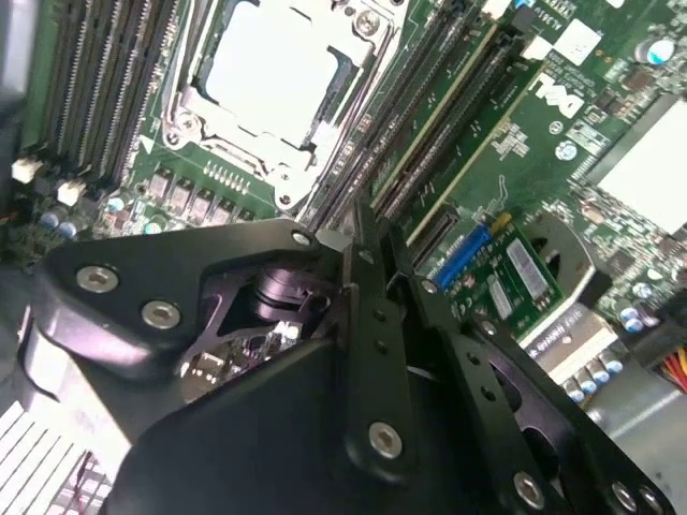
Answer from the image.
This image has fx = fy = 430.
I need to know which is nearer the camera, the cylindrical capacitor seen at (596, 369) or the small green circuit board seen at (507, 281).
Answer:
small green circuit board
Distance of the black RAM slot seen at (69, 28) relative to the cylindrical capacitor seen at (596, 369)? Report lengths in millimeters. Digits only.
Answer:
299
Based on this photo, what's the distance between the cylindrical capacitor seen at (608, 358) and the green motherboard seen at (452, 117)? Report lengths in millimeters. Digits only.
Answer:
161
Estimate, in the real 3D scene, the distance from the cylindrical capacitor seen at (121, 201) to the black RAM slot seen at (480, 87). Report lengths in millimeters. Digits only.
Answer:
166
